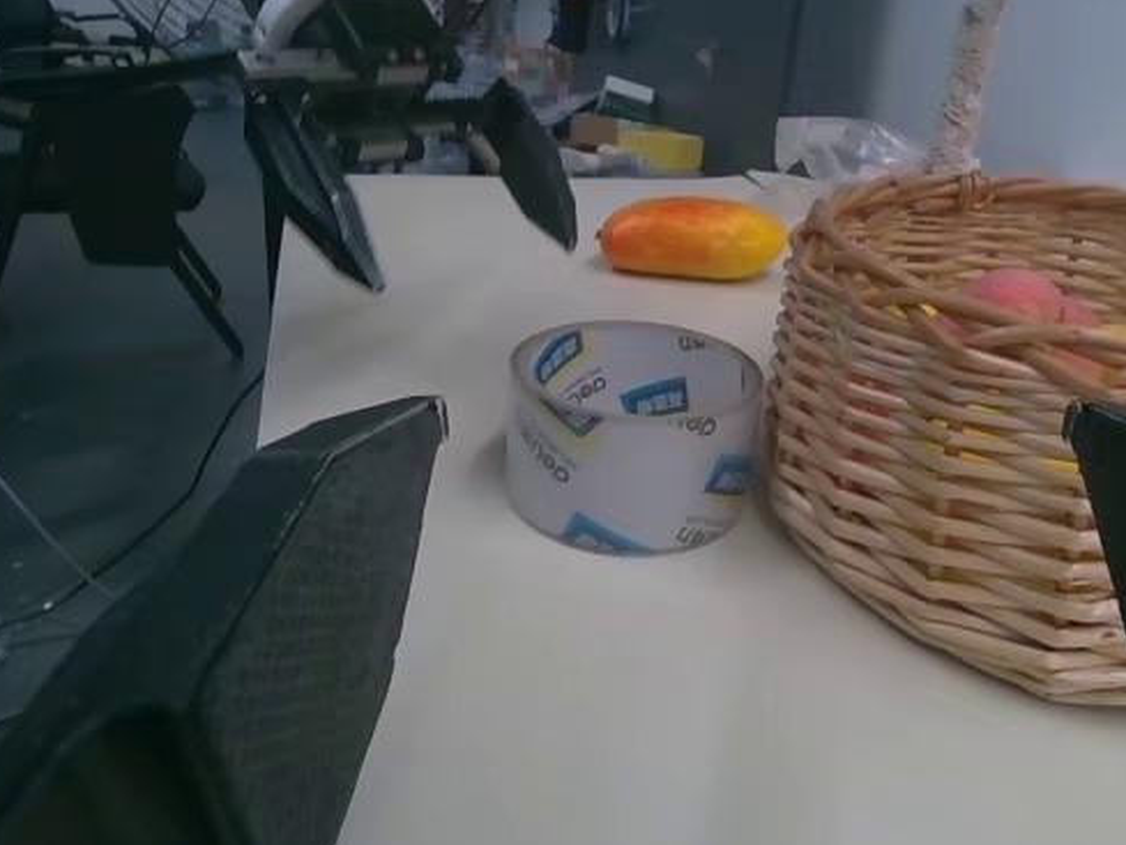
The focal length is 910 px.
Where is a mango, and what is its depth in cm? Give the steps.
Pixel: (666, 236)
Edges: (689, 278), (696, 197)
Size in the image = √((696 - 689)² + (278 - 197)²) = 81 px
Real size ≈ 4.9 cm
Depth = focal length × real size / size in the image = 910 × 4.9 / 81 = 55.0 cm
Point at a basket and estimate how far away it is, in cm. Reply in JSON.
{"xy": [926, 482], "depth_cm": 23.5}
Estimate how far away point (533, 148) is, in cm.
34.9
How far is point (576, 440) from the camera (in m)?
0.274
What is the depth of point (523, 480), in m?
0.299
